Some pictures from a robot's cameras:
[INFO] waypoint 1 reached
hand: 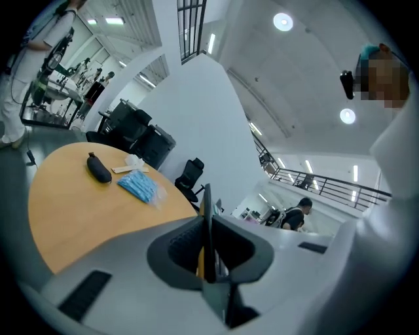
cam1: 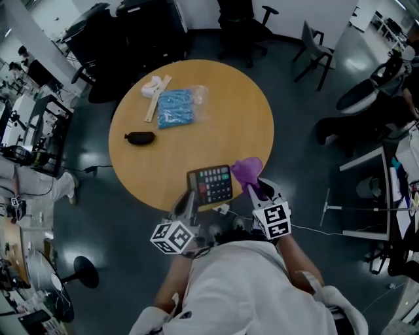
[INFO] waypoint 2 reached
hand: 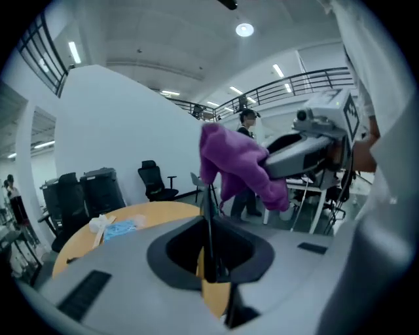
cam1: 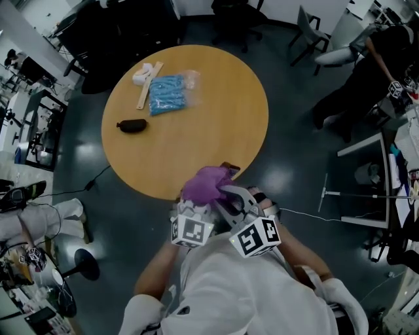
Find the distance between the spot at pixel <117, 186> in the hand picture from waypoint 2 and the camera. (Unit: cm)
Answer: 127 centimeters.
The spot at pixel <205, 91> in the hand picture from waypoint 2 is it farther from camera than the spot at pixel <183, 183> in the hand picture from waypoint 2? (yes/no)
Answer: Yes.
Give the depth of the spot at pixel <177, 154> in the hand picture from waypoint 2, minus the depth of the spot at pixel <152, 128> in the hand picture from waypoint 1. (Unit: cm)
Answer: 98 centimeters.
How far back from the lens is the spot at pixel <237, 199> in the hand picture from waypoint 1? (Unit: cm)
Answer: 274 centimeters.
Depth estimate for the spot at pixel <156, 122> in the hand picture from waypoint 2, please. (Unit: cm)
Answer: 205 centimeters.
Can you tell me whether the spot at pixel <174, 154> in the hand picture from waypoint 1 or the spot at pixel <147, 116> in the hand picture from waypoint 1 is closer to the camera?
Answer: The spot at pixel <147, 116> in the hand picture from waypoint 1.
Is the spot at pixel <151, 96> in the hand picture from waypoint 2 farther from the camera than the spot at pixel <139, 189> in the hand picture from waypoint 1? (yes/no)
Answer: Yes.
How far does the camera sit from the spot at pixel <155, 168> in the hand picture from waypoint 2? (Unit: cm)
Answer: 205 centimeters.
